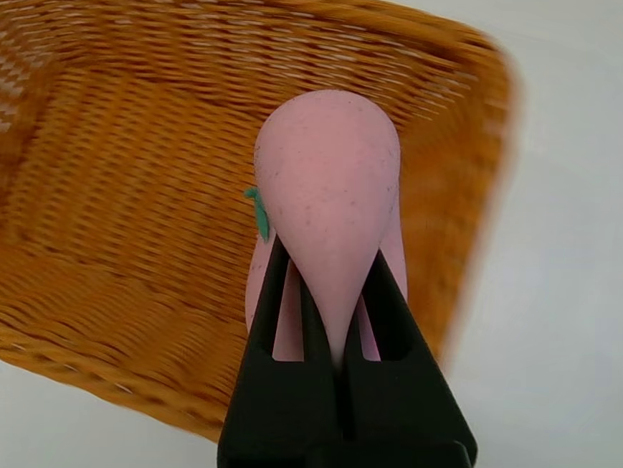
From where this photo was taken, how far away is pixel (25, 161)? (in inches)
11.1 inches

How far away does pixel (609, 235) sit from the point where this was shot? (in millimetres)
266 millimetres

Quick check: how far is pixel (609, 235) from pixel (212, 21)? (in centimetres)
24.1 centimetres

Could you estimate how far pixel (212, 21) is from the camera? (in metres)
0.231 metres

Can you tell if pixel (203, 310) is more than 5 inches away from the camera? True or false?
True

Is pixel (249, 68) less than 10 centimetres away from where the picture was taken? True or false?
False

